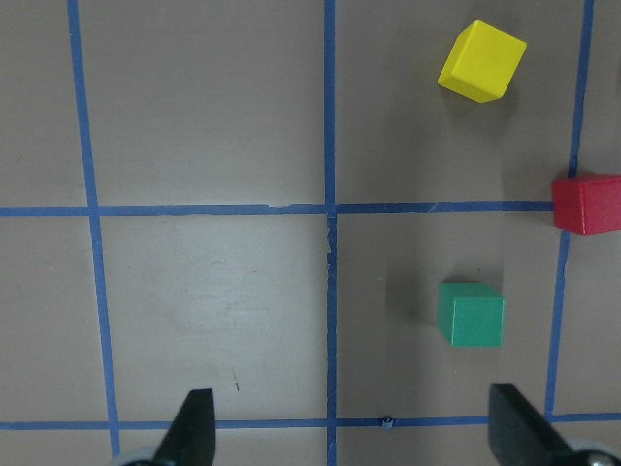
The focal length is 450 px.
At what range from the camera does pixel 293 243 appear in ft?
1.507

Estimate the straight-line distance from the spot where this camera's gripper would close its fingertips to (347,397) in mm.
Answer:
353

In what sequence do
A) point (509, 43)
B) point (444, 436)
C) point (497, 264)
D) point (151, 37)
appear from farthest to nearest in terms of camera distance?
point (444, 436) > point (497, 264) > point (151, 37) > point (509, 43)

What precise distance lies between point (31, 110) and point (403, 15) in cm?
36.6

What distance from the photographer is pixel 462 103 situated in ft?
1.429

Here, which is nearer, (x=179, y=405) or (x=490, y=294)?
(x=490, y=294)

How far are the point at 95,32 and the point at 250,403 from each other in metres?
0.404

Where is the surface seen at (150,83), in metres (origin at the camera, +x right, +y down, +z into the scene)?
(-0.155, -0.145, 0.429)

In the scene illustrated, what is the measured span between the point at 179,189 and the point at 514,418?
1.267ft

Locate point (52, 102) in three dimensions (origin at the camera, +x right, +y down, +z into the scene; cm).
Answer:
(-25.0, -12.7, 43.2)

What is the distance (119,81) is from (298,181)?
19.4cm

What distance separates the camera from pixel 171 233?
0.456 meters

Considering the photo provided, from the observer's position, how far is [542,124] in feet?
1.445

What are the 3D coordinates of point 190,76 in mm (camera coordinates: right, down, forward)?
(-117, -151, 429)

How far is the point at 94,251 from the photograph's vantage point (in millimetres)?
459

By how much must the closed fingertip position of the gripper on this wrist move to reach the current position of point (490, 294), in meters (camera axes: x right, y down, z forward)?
(0.157, 0.000, 0.269)

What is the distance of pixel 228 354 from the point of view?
1.578 feet

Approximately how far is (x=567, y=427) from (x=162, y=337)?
1.496ft

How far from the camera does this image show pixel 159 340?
0.477m

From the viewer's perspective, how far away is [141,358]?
0.481m

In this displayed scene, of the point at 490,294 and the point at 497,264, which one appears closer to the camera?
the point at 490,294

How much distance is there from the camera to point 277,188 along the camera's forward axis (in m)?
0.449

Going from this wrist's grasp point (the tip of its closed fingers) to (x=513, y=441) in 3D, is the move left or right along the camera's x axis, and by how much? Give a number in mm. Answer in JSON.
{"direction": "right", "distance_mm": 44}

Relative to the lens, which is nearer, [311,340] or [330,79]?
[330,79]

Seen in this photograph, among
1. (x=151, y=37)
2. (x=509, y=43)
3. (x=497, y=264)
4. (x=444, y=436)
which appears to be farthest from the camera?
(x=444, y=436)

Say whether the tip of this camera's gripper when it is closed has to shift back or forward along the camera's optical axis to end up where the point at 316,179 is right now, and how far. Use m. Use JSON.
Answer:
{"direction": "forward", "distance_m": 0.287}

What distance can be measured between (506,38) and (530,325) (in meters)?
0.289
